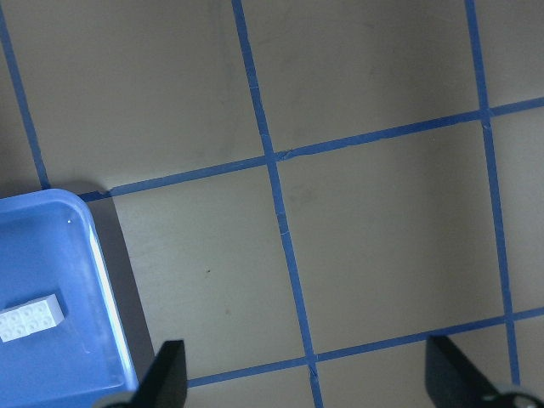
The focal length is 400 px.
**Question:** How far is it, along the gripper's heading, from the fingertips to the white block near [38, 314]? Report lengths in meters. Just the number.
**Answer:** 0.257

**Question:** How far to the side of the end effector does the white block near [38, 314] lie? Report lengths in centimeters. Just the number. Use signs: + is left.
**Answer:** +26.8

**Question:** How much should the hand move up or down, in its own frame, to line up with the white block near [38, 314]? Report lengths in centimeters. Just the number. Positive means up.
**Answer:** -9.2

